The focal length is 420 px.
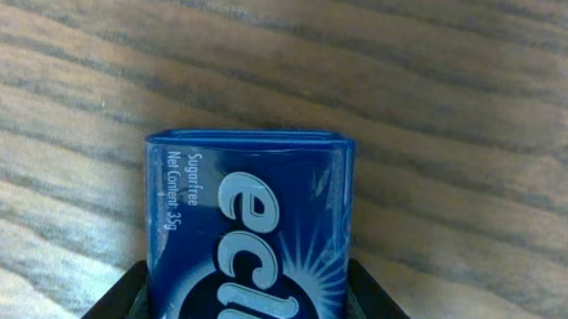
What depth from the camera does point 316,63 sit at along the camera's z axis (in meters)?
0.094

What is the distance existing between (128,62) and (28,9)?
27 millimetres

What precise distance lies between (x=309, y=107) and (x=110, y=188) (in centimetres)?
5.1

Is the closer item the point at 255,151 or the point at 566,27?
the point at 255,151

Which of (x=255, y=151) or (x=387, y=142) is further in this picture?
(x=387, y=142)

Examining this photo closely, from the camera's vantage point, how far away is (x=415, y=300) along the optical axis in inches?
4.06

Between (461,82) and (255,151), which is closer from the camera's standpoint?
(255,151)

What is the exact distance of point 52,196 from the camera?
0.097 m

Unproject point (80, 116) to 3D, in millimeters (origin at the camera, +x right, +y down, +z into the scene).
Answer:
(-48, -10, 94)

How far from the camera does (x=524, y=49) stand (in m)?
0.094

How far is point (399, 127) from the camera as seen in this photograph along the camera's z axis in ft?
0.316

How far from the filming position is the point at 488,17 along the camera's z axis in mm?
93

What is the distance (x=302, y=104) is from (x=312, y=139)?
0.019 meters

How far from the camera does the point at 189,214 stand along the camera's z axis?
7.5 cm

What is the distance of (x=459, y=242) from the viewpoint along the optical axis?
0.101m

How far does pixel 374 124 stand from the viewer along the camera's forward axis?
96 mm

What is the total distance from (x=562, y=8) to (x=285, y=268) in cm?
8.0

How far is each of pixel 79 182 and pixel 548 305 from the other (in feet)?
0.372

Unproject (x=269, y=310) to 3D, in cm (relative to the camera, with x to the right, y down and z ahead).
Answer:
(-0.3, 2.7, 7.7)

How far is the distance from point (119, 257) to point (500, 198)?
0.090m

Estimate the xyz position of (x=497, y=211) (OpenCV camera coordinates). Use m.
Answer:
(0.048, 0.012, 0.100)
